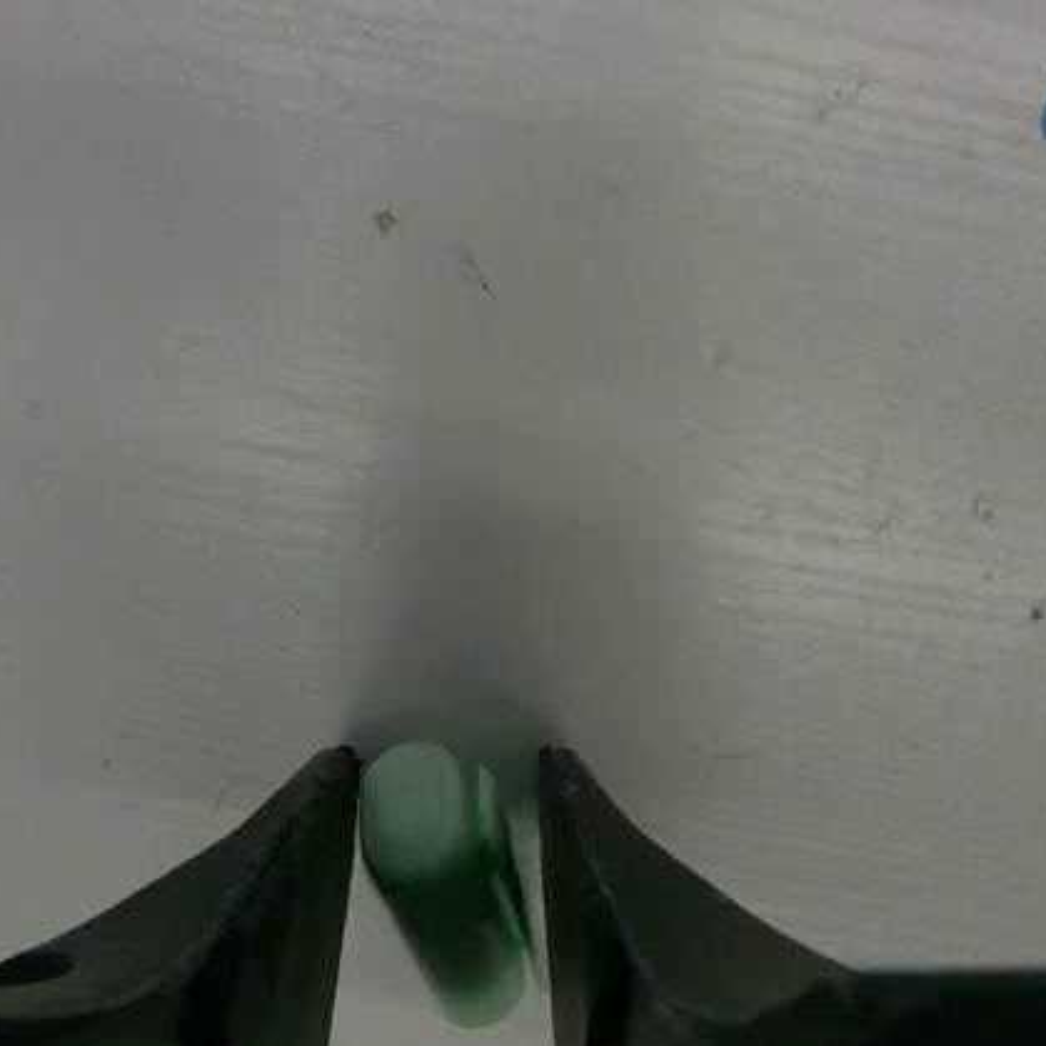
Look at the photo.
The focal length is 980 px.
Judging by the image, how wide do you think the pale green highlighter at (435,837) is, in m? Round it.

Probably around 0.02 meters.

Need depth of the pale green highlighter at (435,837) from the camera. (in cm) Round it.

13 centimeters.

